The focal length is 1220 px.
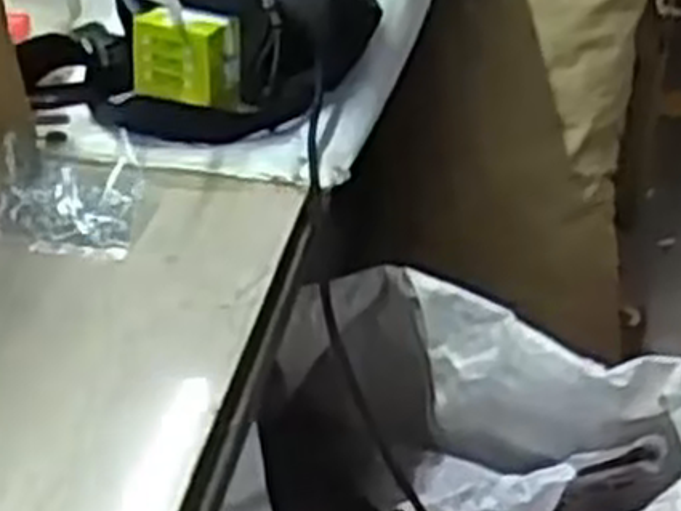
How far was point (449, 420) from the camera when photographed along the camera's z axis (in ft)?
2.658

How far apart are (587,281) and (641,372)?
1.072 m

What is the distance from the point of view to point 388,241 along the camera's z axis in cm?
161.5

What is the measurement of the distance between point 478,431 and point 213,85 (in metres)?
0.280

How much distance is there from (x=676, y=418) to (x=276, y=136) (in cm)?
29.6

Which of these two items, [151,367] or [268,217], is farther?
[268,217]

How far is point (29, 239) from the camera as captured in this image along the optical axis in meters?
0.668

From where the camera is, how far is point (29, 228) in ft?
2.208

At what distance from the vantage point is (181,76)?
73.6 cm

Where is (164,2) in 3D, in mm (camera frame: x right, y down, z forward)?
(-104, -150, 729)

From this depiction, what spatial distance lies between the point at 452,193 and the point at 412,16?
693mm

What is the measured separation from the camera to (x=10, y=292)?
0.632 meters

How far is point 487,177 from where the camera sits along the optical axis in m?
1.692

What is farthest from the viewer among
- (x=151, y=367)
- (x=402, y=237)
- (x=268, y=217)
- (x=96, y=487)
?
(x=402, y=237)

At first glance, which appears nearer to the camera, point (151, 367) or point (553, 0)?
point (151, 367)

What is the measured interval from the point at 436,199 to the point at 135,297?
105.3 cm

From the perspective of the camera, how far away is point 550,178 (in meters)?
1.721

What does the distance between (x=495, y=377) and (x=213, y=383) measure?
0.246 metres

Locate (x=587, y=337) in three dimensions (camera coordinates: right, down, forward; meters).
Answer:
(0.363, 0.120, 1.781)

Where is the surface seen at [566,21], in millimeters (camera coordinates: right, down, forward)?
(309, -321, 1658)

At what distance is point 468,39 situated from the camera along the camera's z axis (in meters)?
1.720

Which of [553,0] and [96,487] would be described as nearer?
[96,487]

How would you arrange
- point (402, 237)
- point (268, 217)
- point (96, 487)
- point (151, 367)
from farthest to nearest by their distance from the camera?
point (402, 237) → point (268, 217) → point (151, 367) → point (96, 487)
